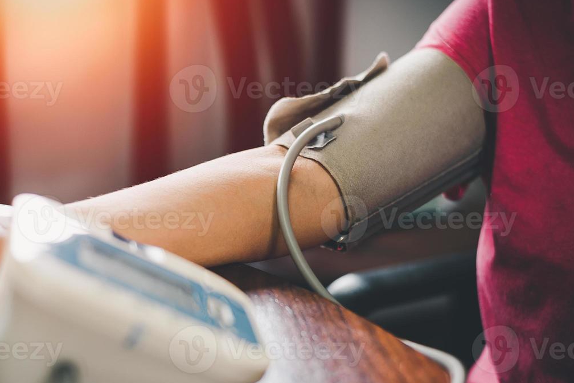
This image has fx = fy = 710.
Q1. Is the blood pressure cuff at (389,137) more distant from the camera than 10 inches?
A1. yes

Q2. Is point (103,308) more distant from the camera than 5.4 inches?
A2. yes

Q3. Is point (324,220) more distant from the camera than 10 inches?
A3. yes

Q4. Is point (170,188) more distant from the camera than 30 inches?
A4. no

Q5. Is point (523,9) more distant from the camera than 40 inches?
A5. no

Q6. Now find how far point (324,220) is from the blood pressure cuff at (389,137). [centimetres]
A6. 6.8 centimetres

